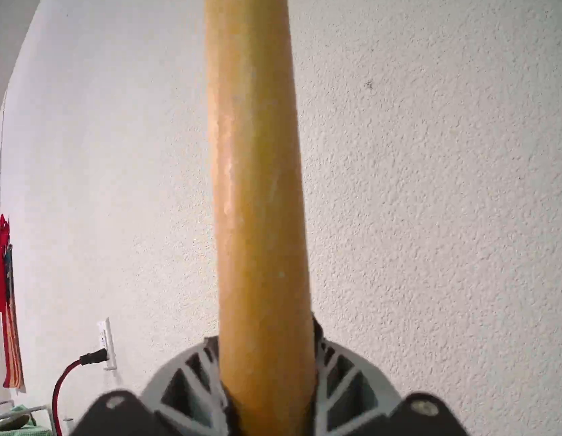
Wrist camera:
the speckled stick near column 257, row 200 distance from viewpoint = 8.0cm
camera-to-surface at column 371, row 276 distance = 32.3cm
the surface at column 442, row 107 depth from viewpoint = 29.4cm
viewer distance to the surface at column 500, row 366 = 24.4cm
